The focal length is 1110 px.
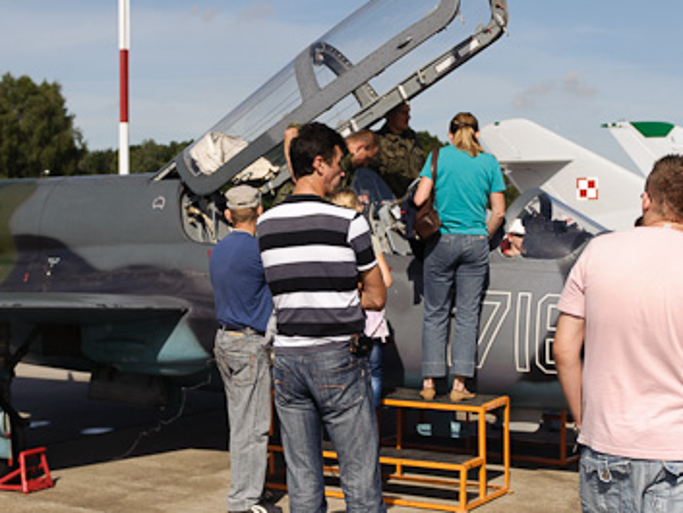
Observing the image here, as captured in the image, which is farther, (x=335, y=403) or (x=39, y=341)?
(x=39, y=341)

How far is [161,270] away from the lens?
829 centimetres

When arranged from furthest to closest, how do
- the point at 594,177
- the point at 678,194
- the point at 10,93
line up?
the point at 10,93
the point at 594,177
the point at 678,194

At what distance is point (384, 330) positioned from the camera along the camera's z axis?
6624mm

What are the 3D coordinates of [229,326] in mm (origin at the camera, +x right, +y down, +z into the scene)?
(-648, 402, 6421)

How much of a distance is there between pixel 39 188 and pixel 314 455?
5638 mm

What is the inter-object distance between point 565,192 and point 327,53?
14.9m

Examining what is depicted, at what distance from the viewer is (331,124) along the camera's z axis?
305 inches

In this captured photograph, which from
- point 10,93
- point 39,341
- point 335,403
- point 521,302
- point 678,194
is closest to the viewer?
point 678,194

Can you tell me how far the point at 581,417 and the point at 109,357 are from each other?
5243mm

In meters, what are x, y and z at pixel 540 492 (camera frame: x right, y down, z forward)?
(1.30, 1.53, 7.20)

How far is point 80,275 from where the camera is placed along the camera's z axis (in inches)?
346

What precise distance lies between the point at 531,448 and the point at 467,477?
1.73m

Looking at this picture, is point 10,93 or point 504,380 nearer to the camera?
point 504,380

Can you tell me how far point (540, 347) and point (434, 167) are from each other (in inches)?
52.1

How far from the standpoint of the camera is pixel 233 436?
6.82m

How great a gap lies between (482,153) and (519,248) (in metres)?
0.68

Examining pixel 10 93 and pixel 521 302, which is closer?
pixel 521 302

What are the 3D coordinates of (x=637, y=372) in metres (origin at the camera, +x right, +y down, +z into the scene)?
(0.92, 0.36, 3.44)

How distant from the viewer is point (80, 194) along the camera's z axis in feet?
30.0

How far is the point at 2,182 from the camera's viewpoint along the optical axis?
10.2 metres

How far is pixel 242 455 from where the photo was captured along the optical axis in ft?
22.2

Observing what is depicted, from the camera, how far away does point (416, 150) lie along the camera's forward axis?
25.5 ft
